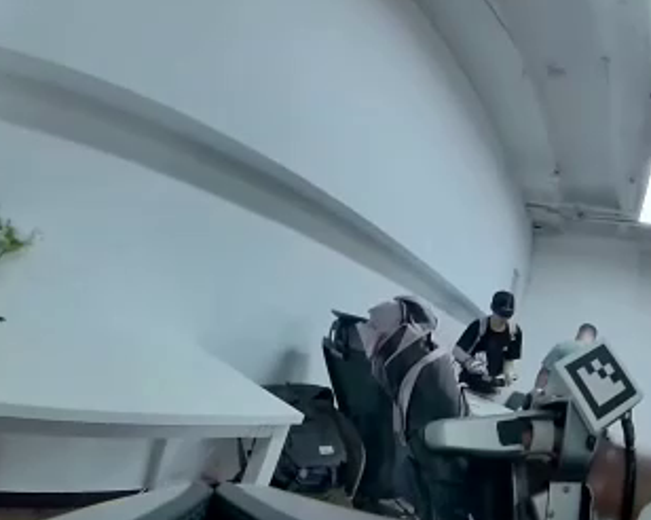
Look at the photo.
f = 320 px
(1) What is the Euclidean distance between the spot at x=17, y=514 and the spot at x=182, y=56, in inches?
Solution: 66.9 in
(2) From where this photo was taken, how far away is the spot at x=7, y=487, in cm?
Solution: 53.4 cm
